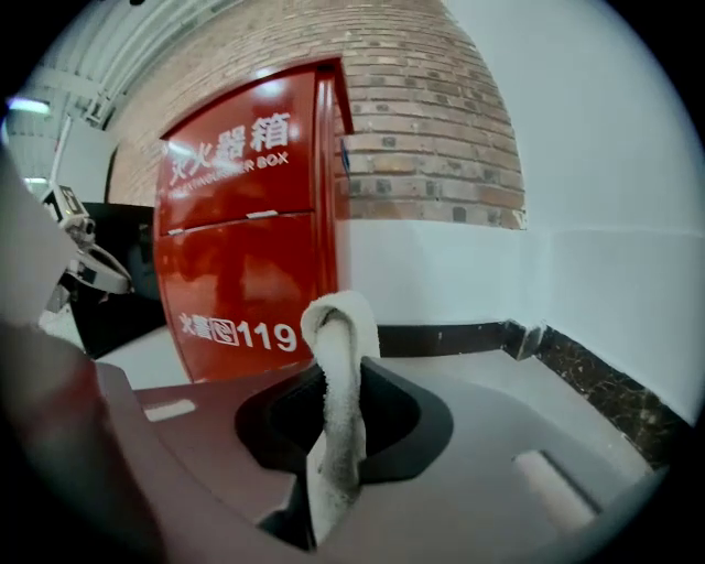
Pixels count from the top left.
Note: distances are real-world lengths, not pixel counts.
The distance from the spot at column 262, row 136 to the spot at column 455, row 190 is 44.5 cm.
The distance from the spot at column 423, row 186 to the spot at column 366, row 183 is 14.8 cm.
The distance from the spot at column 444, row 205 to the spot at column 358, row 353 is 43.9 cm.
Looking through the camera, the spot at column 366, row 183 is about 38.9 cm away.
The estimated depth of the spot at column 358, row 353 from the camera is 9.2 cm.
